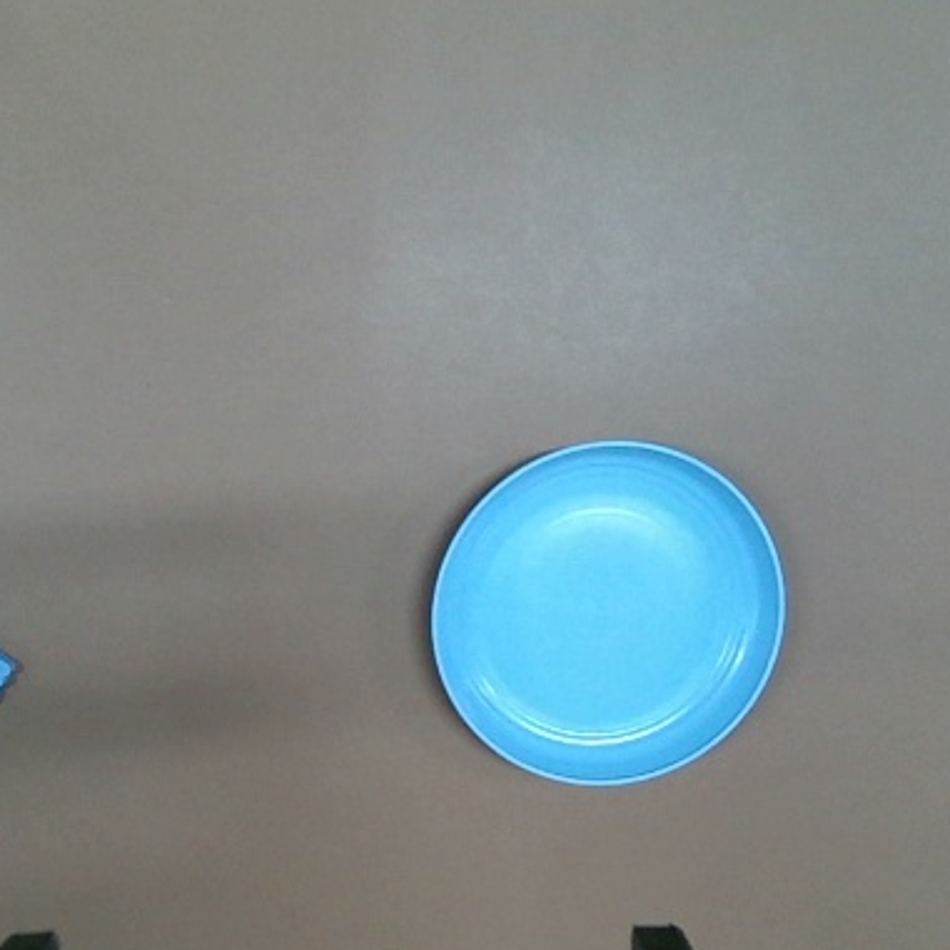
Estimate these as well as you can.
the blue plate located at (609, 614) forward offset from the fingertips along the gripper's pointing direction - 15.5 inches
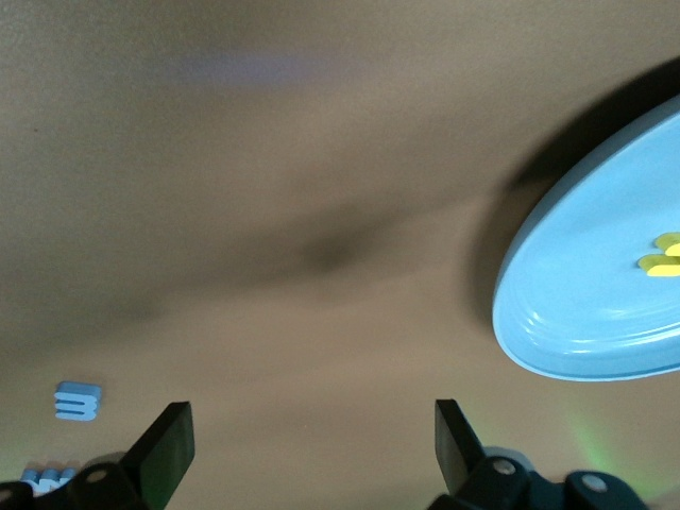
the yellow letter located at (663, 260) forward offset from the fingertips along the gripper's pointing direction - 1.8 inches
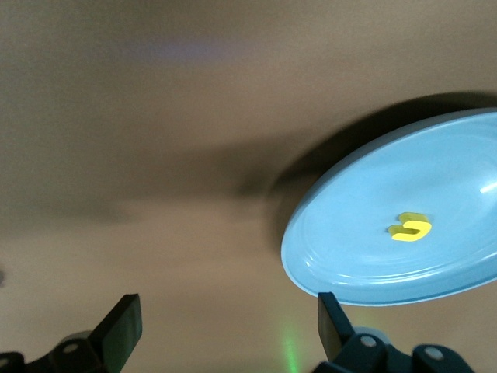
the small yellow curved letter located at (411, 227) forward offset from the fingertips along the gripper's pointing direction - 2.0 inches
